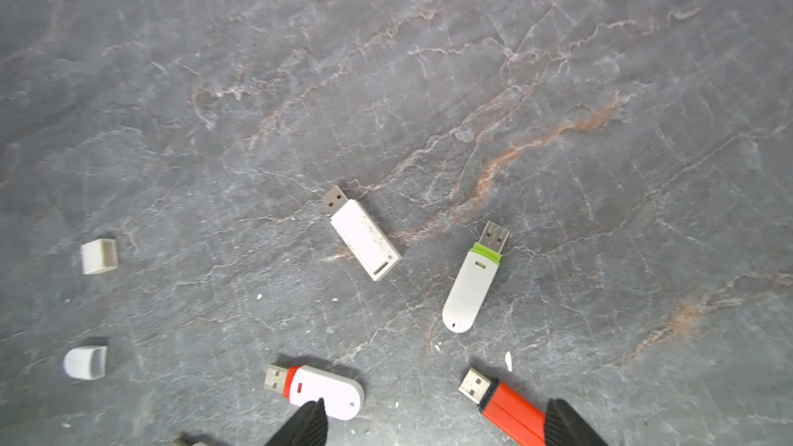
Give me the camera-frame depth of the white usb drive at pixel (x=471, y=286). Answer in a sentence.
The white usb drive at pixel (x=471, y=286) sits about 0.16 m away.

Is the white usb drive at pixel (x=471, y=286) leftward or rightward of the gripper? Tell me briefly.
Right, I think.

